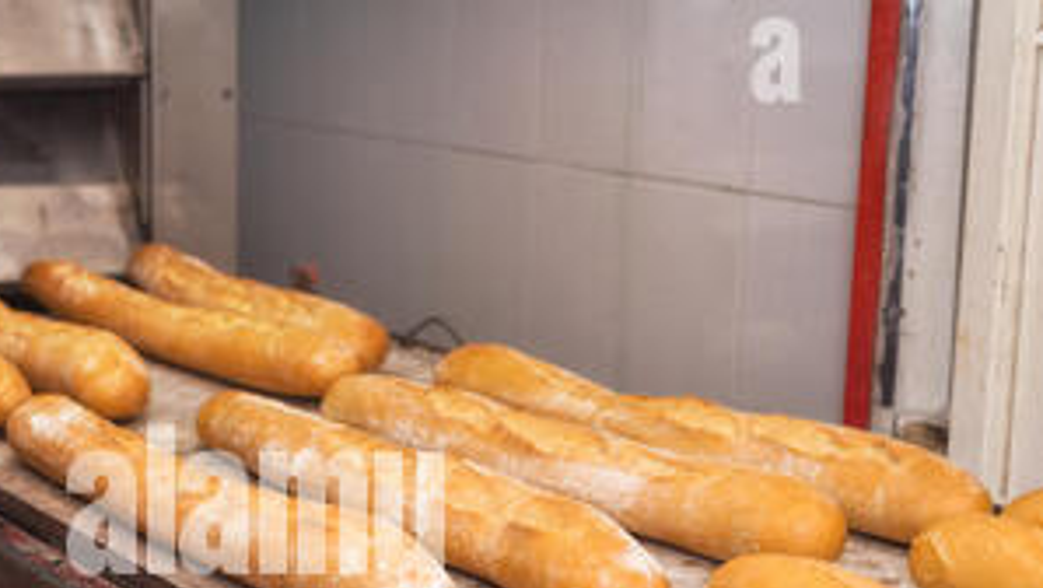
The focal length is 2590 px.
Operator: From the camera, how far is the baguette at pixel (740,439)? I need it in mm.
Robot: 2182mm
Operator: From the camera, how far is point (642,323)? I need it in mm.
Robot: 2802mm
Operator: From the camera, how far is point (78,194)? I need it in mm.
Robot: 3046mm
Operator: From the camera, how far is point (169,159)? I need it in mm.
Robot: 3013mm
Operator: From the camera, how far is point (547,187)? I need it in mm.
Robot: 2958mm
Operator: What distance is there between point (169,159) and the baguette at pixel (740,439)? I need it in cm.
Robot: 104.0cm
